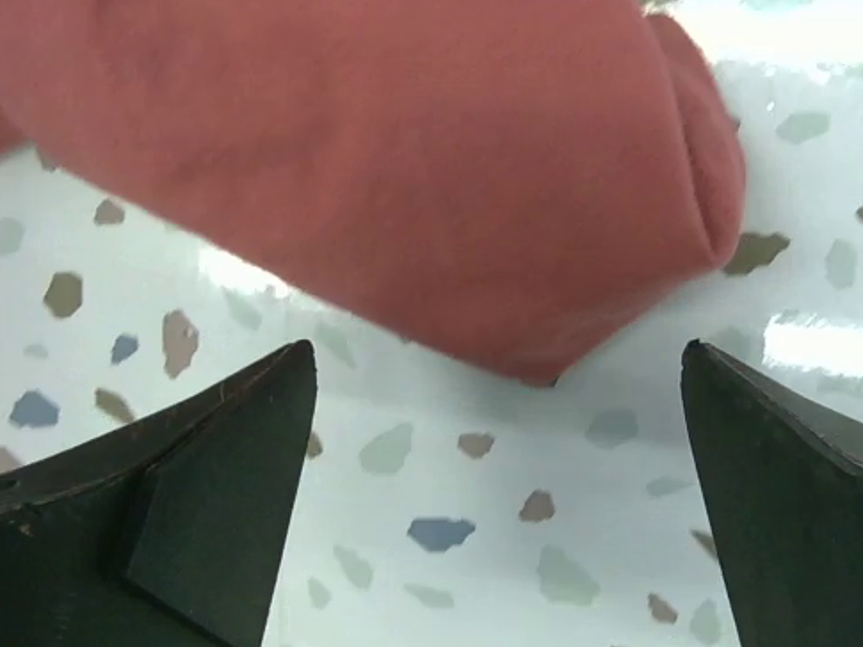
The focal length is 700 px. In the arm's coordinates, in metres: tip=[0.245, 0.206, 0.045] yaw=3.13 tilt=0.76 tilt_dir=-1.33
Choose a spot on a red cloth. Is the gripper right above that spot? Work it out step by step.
Red cloth: pixel (372, 63)
Where the gripper would land: (511, 345)
Offset right in the picture ~ -0.025 m
Offset up in the picture ~ 0.062 m
Picture right, in the arm's axes = (cos(yaw), sin(yaw)) = (cos(3.13), sin(3.13)) = (-1.000, 0.012)
Picture up, in the arm's axes = (-sin(yaw), cos(yaw)) = (-0.012, -1.000)
Move = offset right * picture right + offset up * picture up = -0.025 * (-1.000, 0.012) + 0.062 * (-0.012, -1.000) = (0.024, -0.062) m
New position = tip + move = (0.245, 0.206) + (0.024, -0.062) = (0.269, 0.144) m
Length of the move = sqrt(0.024**2 + (-0.062)**2) = 0.066 m
Lined up (within 0.02 m)? 0.066 >= 0.02, so no
